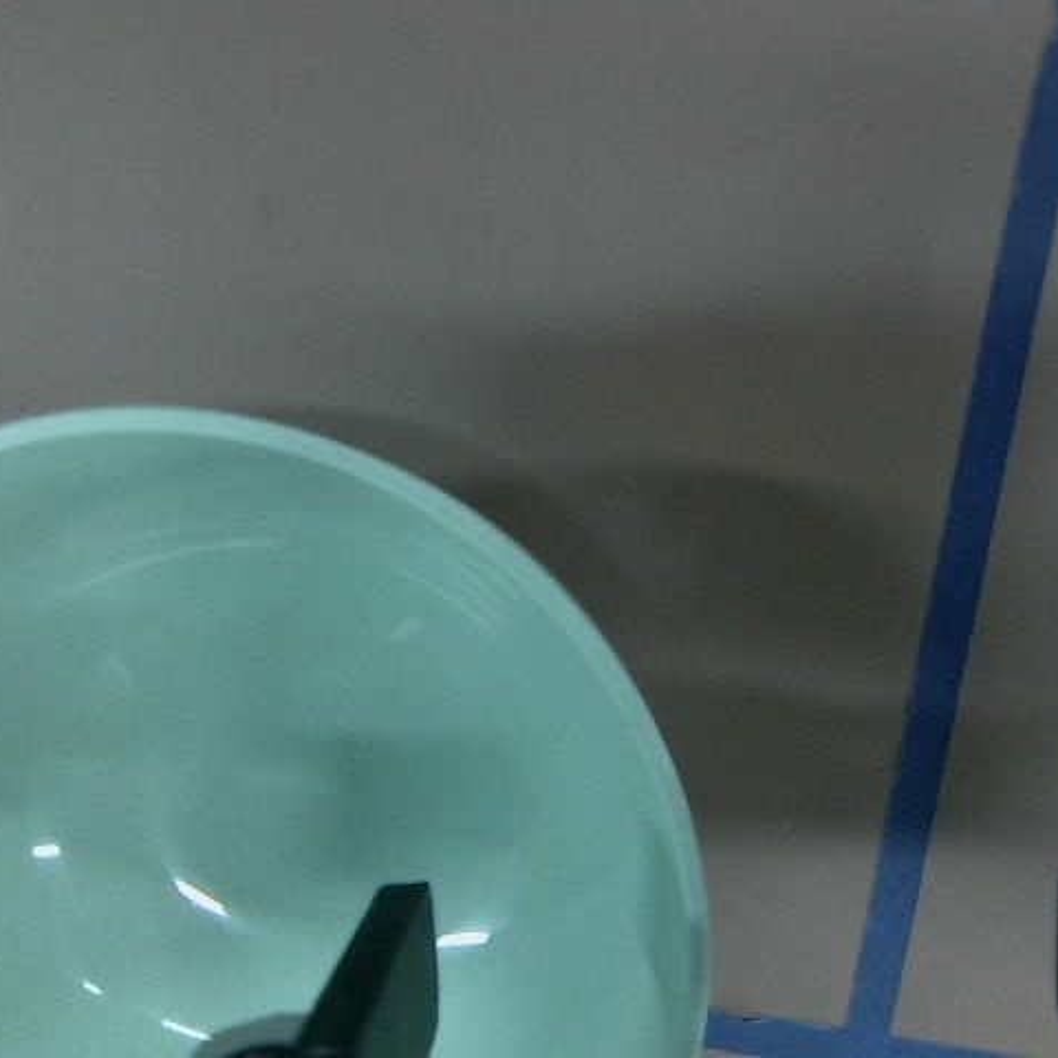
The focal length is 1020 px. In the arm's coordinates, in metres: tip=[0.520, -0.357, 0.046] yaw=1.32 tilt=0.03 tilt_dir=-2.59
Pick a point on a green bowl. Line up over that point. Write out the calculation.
Green bowl: at (265, 684)
Going straight down, the gripper lands at: (729, 799)
Error right in the picture: about -0.089 m
Error up in the picture: about 0.026 m
Picture right, in the arm's axes = (cos(yaw), sin(yaw)) = (cos(1.32), sin(1.32)) = (0.248, 0.969)
Picture up, in the arm's axes = (-sin(yaw), cos(yaw)) = (-0.969, 0.248)
Move = error right * picture right + error up * picture up = -0.089 * (0.248, 0.969) + 0.026 * (-0.969, 0.248) = (-0.047, -0.080) m
New position = tip + move = (0.520, -0.357) + (-0.047, -0.080) = (0.473, -0.437) m
Length of the move = sqrt((-0.047)^2 + (-0.080)^2) = 0.093 m
Lined up already (within 0.02 m)? 0.093 >= 0.02, so no
